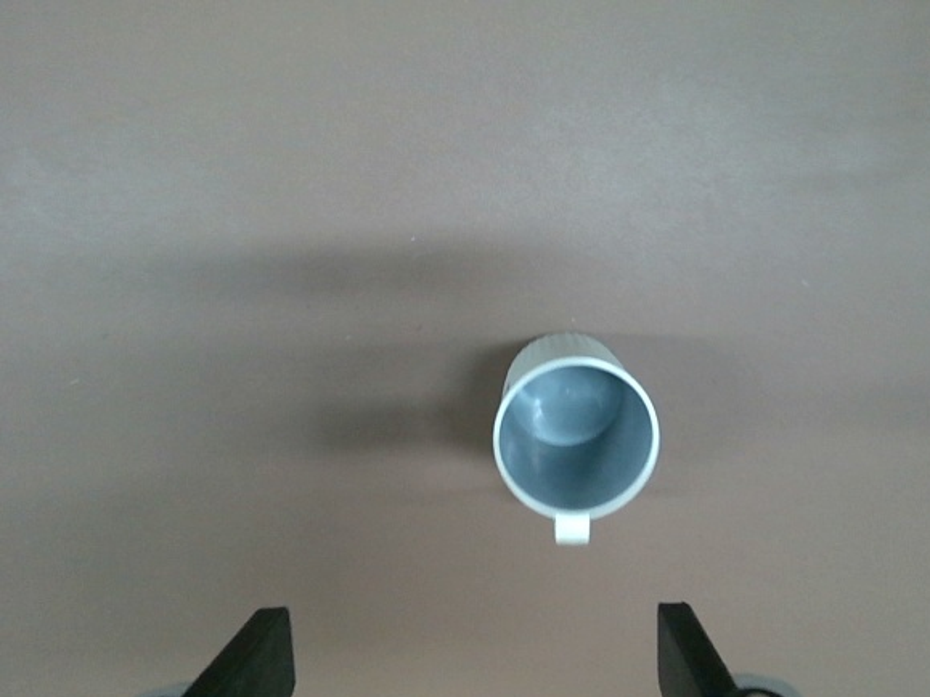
Q: At what distance from the camera does the white cup seen at [575, 432] appear? Round it. Don't use digits.
A: Forty centimetres
Q: How far left or right should I steer the arm to line up with the white cup seen at [575, 432]? Round it. Don't use digits.
A: Right five centimetres
